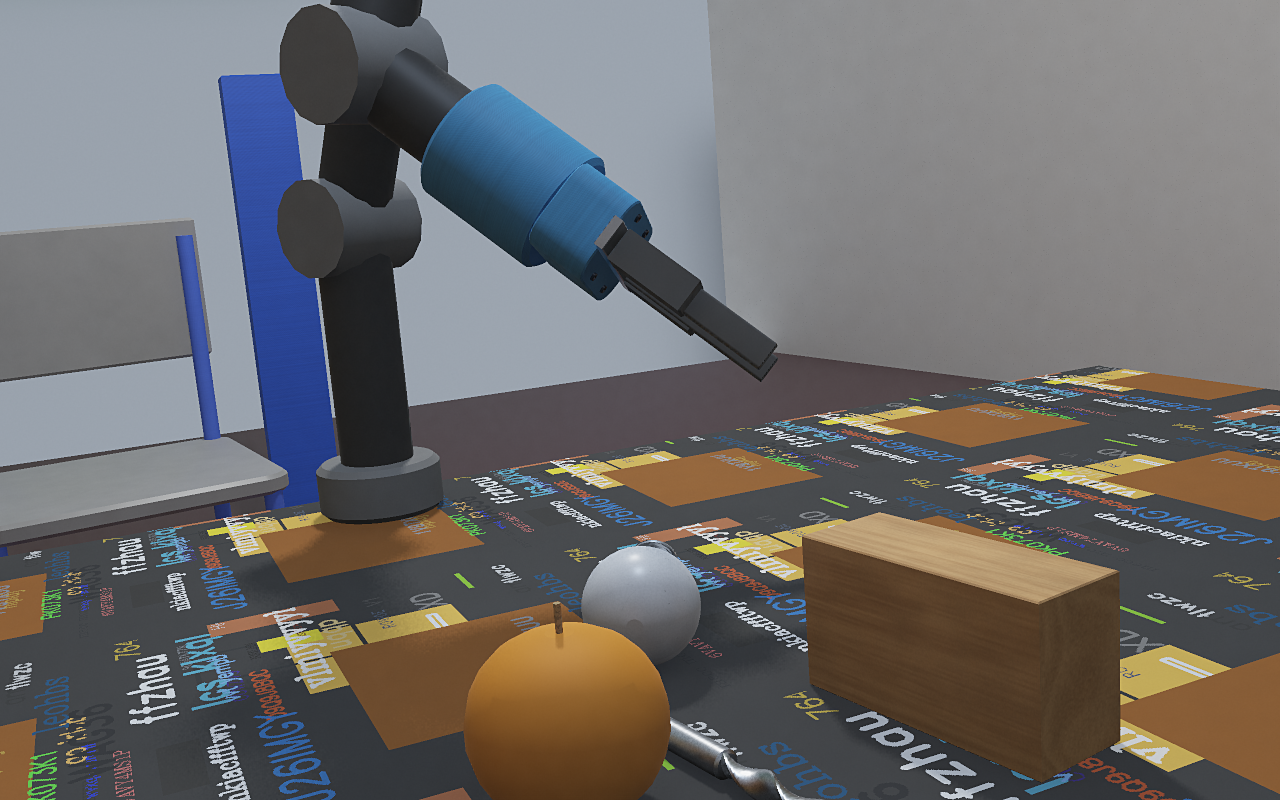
### Depth order question: does the bulb at 645,599 come after the block at 967,639 going away from the camera? (Y/N)
Y

### Depth order question: does the surface at 1081,651 come after the surface at 1116,231 going away from the camera? (Y/N)
N

### Depth order question: does the surface at 1065,548 come after the surface at 1079,233 going away from the camera? (Y/N)
N

### Depth order question: does the surface at 411,84 come after the surface at 742,392 going away from the camera? (Y/N)
N

### Work out how far the surface at 931,770 is from the camera's viewpoint.
It's about 41.9 centimeters away.

### I want to know how far the block at 967,639 is from the surface at 411,84.
The distance is about 41.6 centimeters.

### Measure how far the surface at 931,770 and the bulb at 645,599 are from each other.
That's roughly 13.6 centimeters.

